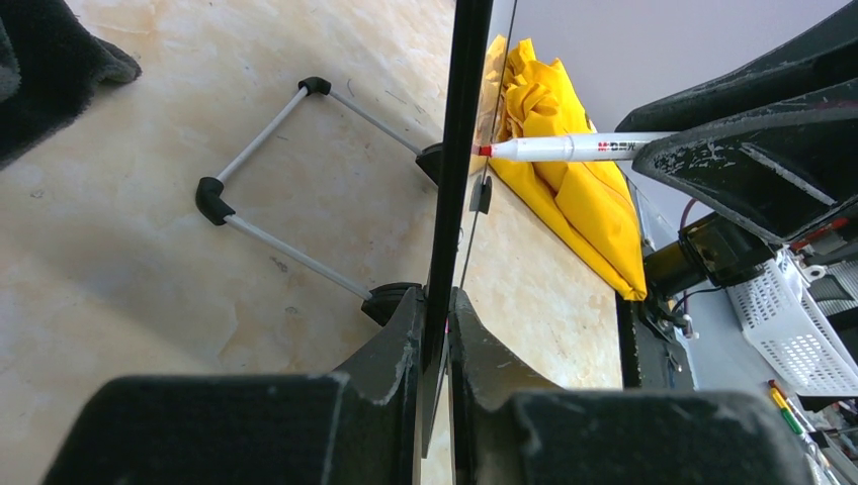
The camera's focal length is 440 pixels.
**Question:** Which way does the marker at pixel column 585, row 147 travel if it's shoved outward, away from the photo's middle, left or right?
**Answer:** right

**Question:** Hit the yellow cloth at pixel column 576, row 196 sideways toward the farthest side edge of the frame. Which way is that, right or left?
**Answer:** left

